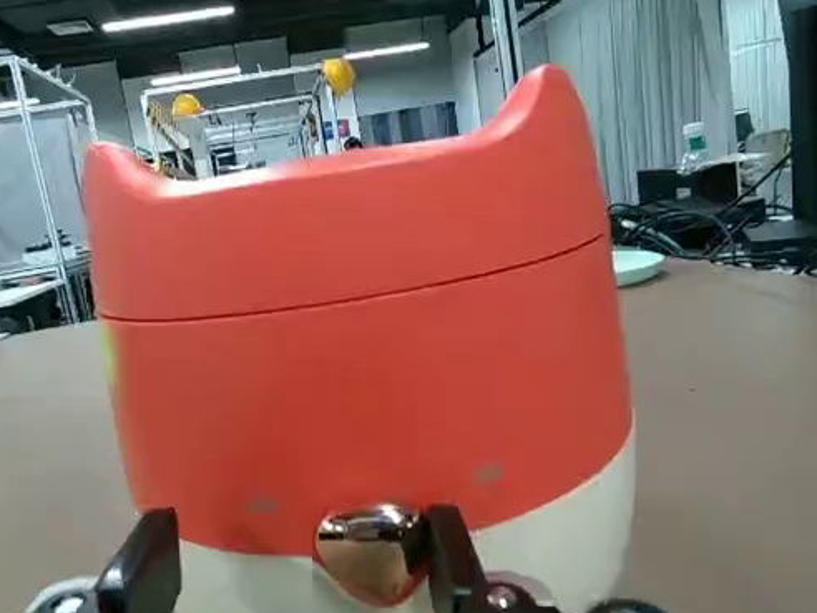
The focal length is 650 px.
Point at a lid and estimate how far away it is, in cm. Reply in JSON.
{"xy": [357, 220], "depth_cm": 14.3}
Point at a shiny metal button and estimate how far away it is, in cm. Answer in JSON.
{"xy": [371, 547], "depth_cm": 15.1}
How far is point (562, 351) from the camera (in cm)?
16.0
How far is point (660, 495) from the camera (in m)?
0.316
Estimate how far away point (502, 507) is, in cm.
16.0
